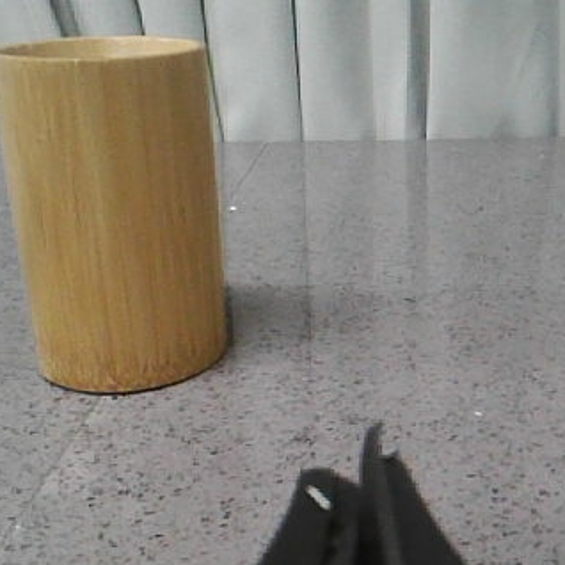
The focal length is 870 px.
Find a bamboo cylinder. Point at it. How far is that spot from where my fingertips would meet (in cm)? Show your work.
Where the fingertips would meet: pixel (361, 532), depth ≈ 11.7 cm
Bamboo cylinder: pixel (112, 208), depth ≈ 32.2 cm
Ahead = object depth - fingertip depth = 32.2 - 11.7 = 20.5 cm
Right of the fingertips ≈ -8.6 cm
Down from the fingertips ≈ -6.3 cm
Total distance = √(ahead² + right² + down²) = √(20.5² + (-8.6)² + (-6.3)²) = 23.1 cm
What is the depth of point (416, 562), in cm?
8.7
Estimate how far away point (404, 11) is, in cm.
72.2
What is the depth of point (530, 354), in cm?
37.2
